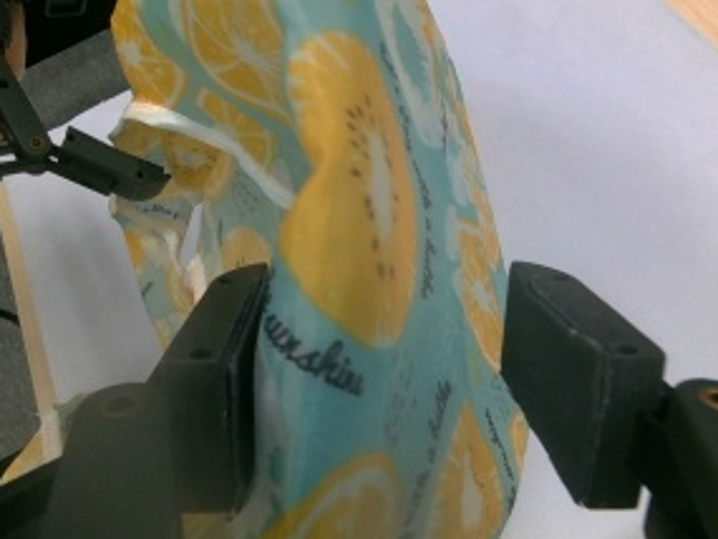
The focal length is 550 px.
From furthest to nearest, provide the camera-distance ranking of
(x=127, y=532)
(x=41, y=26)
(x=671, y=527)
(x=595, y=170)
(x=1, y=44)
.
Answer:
(x=41, y=26) > (x=595, y=170) > (x=1, y=44) > (x=671, y=527) > (x=127, y=532)

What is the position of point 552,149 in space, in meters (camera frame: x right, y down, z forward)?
(0.129, -0.080, 0.368)

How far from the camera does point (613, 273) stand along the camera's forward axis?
0.33 meters

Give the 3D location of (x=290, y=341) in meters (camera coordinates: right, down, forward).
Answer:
(-0.009, 0.010, 0.075)

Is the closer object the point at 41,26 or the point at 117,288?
the point at 117,288

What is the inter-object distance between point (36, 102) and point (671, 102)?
141.9 centimetres

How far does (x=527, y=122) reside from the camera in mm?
379

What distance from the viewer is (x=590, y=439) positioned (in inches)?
2.99

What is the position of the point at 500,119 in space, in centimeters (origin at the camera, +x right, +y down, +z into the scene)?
(9.8, -10.4, 38.3)

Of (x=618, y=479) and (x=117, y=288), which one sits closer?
(x=618, y=479)

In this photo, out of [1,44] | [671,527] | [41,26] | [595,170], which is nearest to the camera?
[671,527]

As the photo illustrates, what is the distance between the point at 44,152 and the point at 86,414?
0.528ft

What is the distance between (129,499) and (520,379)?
66 mm

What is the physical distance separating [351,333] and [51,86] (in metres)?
1.55

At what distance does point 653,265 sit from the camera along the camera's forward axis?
1.077 feet

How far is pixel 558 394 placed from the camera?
84 mm

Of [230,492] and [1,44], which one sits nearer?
[230,492]

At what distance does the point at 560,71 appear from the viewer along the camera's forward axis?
0.39 meters

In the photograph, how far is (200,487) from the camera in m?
0.07

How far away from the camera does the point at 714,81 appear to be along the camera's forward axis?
1.226 ft

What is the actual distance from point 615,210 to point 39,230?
1.304 feet

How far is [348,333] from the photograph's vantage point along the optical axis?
2.98 inches
